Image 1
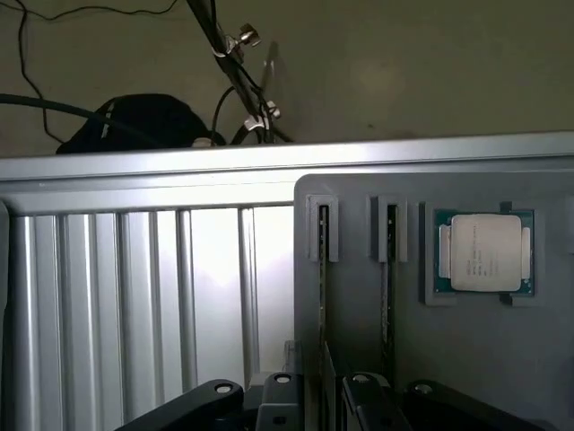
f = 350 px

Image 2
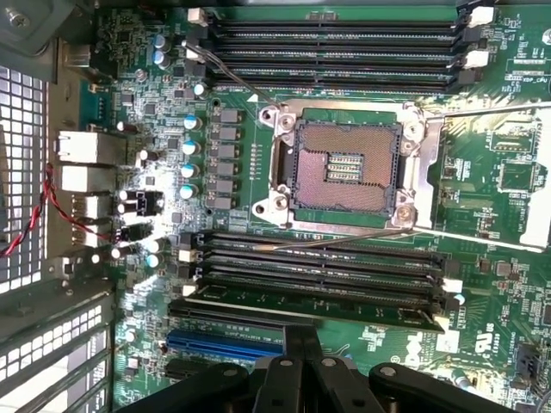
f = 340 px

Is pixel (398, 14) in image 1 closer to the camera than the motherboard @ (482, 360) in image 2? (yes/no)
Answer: no
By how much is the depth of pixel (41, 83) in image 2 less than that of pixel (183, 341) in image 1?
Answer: 0.038 metres
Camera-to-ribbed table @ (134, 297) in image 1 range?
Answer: approx. 0.221 metres
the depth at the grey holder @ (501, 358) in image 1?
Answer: approx. 0.202 metres
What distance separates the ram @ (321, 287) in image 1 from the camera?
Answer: approx. 0.193 metres
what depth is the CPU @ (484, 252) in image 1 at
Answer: approx. 0.191 metres
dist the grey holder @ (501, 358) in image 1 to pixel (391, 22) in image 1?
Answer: approx. 1.129 metres
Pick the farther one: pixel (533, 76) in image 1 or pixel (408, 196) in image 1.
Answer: pixel (533, 76) in image 1
